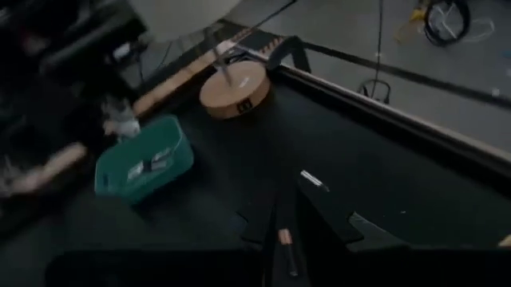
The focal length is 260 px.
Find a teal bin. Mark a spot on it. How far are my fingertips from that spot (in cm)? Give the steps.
Where the fingertips would meet: pixel (283, 188), depth ≈ 10.9 cm
Teal bin: pixel (146, 162), depth ≈ 47.4 cm
Forward = object depth - fingertip depth = 47.4 - 10.9 = 36.5 cm
Right of the fingertips ≈ -21.4 cm
Down from the fingertips ≈ 1.4 cm
Straight-line distance = √(forward² + right² + down²) = √(36.5² + (-21.4)² + 1.4²) = 42.3 cm
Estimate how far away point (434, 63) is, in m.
1.581
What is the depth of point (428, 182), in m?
0.288
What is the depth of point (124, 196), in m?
0.400
